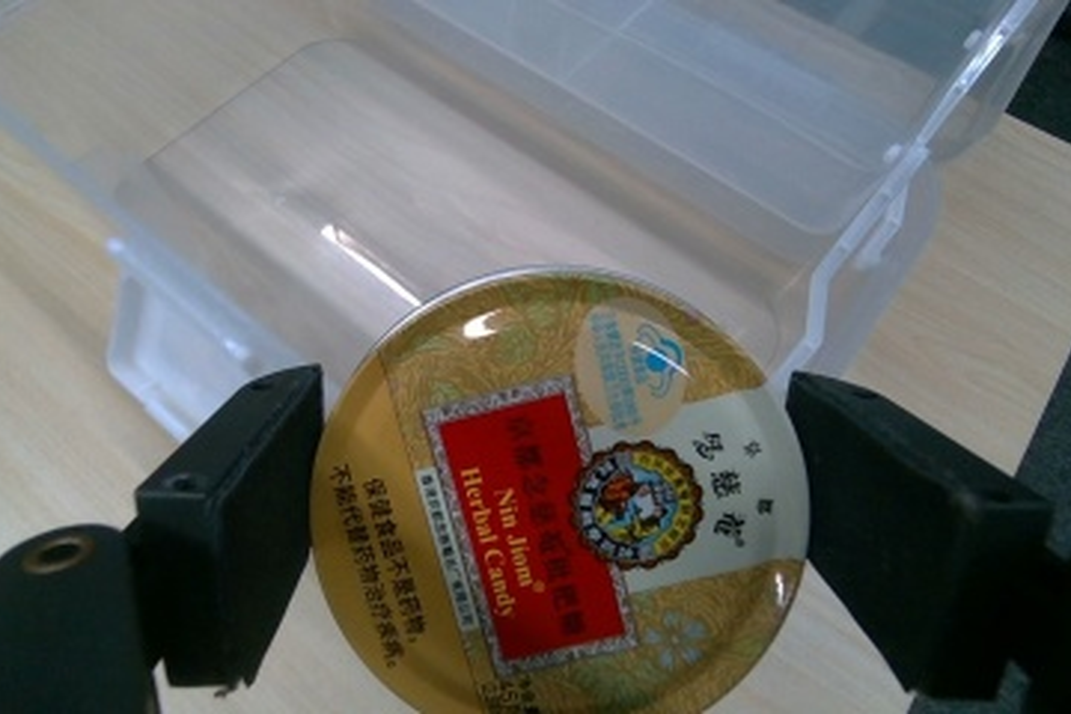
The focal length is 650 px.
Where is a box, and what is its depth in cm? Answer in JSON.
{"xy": [337, 156], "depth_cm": 33.8}
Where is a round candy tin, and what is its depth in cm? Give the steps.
Position in the image: (560, 483)
Edge pixels: (313, 490), (804, 490)
Size in pixels = 804 - 313 = 491 px
True size ≈ 5.7 cm
Depth = focal length · true size / size in pixels = 650 · 5.7 / 491 = 7.5 cm
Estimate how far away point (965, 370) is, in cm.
29.4
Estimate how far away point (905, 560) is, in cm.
6.8
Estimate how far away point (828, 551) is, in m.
0.082
